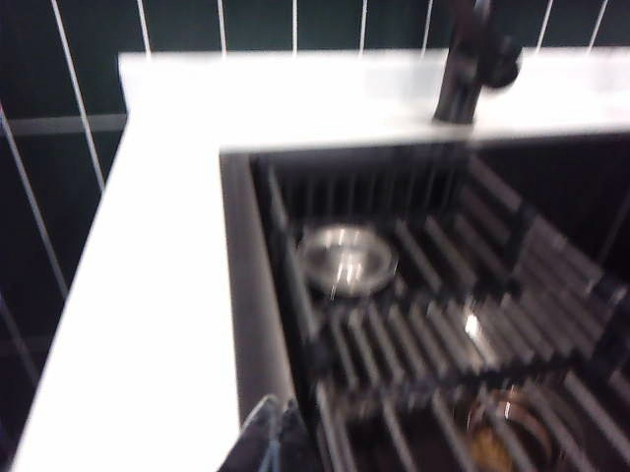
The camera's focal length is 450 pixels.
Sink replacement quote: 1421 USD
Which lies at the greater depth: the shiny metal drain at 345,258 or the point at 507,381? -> The shiny metal drain at 345,258
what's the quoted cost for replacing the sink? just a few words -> 1421 USD
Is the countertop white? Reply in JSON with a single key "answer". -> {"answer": "yes"}
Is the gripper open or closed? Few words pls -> Can't tell, it's mostly out of frame
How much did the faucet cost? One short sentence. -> The photo can't tell me what the faucet cost.
